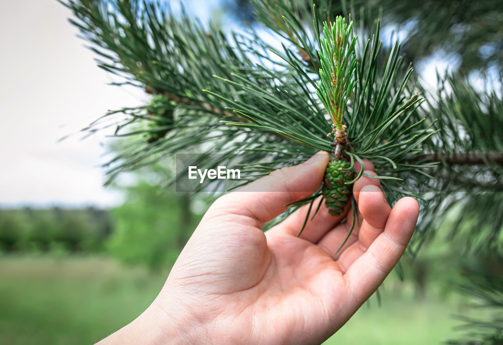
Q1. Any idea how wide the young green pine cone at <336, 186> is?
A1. 1.8 centimeters

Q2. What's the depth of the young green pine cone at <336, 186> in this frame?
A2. 21.1 centimeters

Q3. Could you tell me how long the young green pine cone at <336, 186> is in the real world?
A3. 3.4 centimeters

